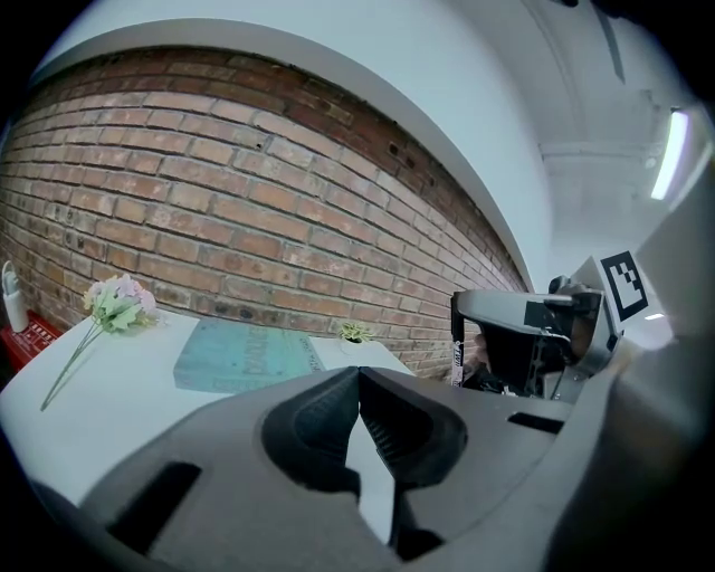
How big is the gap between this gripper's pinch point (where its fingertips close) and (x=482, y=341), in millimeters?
129

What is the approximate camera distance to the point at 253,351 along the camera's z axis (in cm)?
26.7

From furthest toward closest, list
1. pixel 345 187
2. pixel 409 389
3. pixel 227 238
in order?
pixel 345 187 → pixel 227 238 → pixel 409 389

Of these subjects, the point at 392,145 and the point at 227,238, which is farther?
the point at 392,145

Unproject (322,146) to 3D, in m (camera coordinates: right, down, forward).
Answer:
(-0.091, -0.355, 0.356)

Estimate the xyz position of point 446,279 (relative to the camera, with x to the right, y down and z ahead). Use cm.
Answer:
(39.7, -2.4, 70.6)

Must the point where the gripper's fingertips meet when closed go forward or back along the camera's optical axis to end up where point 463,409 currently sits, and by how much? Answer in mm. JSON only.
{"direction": "back", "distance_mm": 63}

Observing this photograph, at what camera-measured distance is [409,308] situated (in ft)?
2.091

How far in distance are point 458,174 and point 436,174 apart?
8.4cm

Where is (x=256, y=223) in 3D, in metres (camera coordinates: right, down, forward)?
(-0.234, -0.141, 0.342)

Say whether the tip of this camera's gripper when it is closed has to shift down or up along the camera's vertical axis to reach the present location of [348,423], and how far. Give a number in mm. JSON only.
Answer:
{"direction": "down", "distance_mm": 30}

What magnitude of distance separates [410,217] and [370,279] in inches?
10.02

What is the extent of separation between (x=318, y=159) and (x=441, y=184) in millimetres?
477

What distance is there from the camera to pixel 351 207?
435 millimetres

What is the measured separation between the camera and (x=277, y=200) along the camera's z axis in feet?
1.148

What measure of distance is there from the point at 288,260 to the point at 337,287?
0.508ft

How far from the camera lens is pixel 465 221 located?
68.0 centimetres

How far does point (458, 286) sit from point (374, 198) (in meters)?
0.609

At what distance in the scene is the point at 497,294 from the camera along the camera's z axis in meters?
0.114

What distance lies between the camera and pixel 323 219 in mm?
410

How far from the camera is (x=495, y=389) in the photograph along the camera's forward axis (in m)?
0.820

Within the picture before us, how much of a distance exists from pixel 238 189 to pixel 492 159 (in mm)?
869

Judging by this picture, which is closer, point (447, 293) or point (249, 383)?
point (249, 383)

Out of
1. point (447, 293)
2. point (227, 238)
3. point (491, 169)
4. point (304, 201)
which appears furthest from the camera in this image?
point (447, 293)

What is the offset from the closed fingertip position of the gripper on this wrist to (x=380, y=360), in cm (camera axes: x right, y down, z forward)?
(5.7, 16.4, 34.9)

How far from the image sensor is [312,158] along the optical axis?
1.164ft

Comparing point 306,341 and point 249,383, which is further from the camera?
point 306,341
